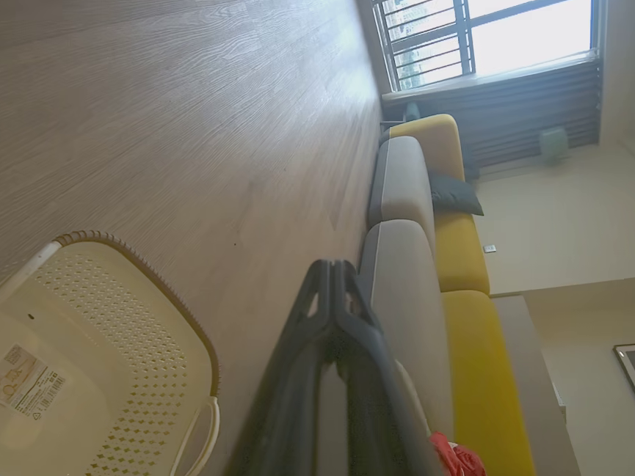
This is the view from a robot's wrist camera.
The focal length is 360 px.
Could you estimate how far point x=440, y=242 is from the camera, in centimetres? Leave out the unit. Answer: 250
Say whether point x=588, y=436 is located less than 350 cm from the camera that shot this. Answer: yes
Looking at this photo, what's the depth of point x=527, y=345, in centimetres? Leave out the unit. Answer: 204
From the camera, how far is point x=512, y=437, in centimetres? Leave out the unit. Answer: 146
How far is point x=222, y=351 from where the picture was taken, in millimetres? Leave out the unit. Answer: 774
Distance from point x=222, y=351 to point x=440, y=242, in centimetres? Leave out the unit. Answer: 204
